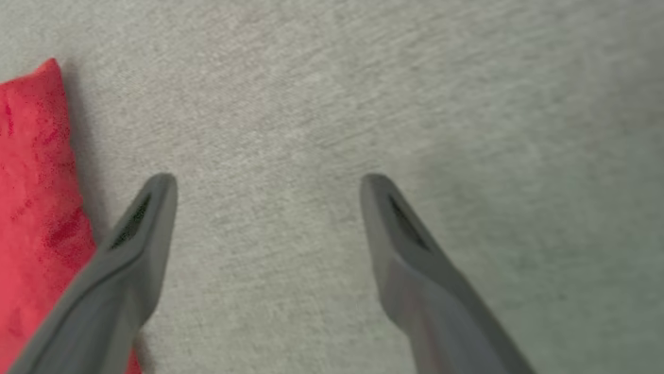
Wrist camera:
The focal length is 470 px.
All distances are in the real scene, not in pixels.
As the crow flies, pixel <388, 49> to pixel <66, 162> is thirteen centimetres.
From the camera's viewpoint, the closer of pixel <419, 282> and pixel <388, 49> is pixel <419, 282>.
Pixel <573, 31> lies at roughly eleven centimetres from the camera.
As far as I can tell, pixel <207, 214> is sixteen centimetres from the camera.
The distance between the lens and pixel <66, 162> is seventeen centimetres.
